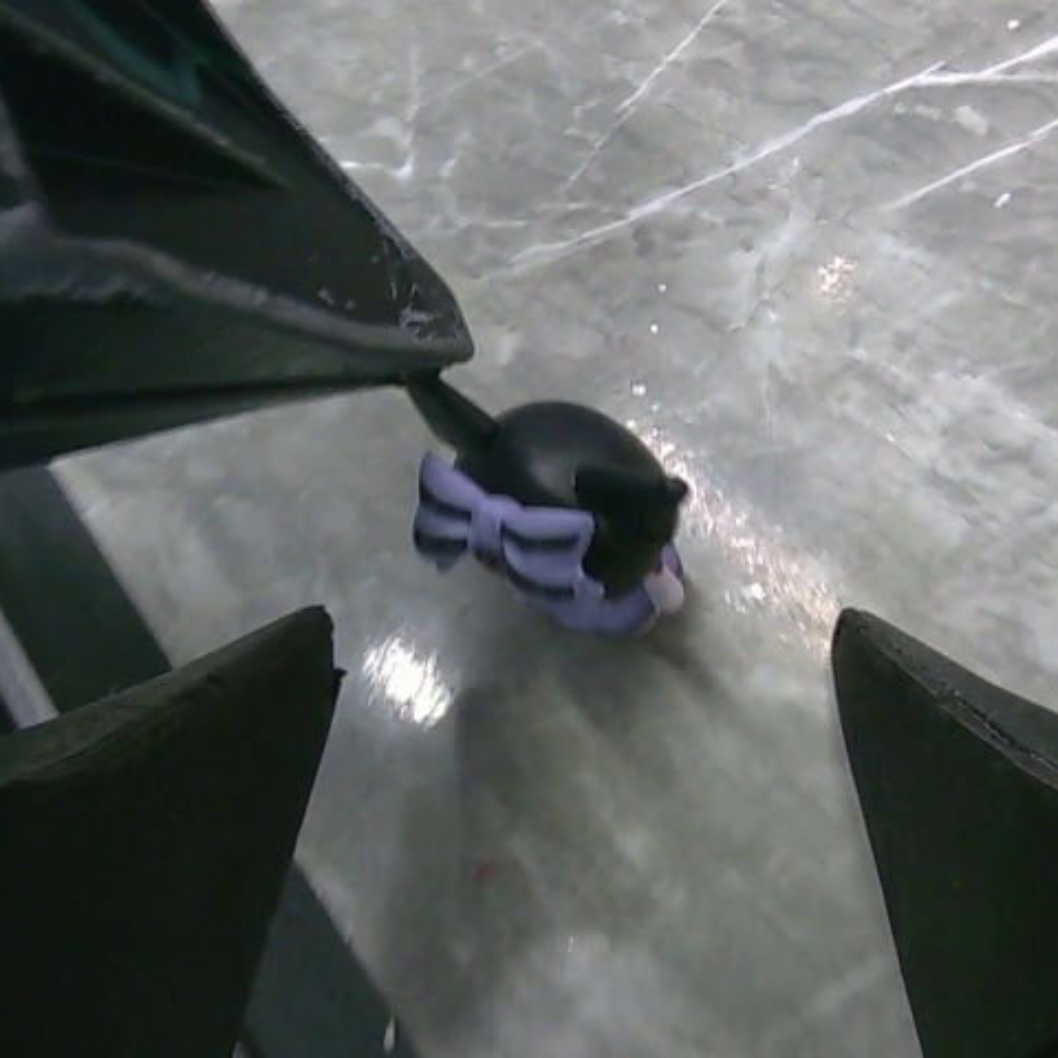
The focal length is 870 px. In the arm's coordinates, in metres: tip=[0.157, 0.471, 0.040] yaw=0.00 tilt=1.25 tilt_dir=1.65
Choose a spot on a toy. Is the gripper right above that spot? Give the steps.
Toy: pixel (554, 494)
Spot straight below the gripper: (581, 631)
Offset right in the image ≈ 0.003 m
Offset up in the image ≈ 0.015 m
Image right, in the arm's axes = (cos(yaw), sin(yaw)) = (cos(0.00), sin(0.00)) = (1.000, 0.000)
Image up, in the arm's axes = (-sin(yaw), cos(yaw)) = (0.000, 1.000)
Move = offset right * image right + offset up * image up = 0.003 * (1.000, 0.000) + 0.015 * (0.000, 1.000) = (0.003, 0.015) m
Goal = tip + move = (0.157, 0.471) + (0.003, 0.015) = (0.160, 0.486) m
Distance to move = sqrt(0.003^2 + 0.015^2) = 0.015 m
Lined up (within 0.02 m)? 0.015 < 0.02, so yes
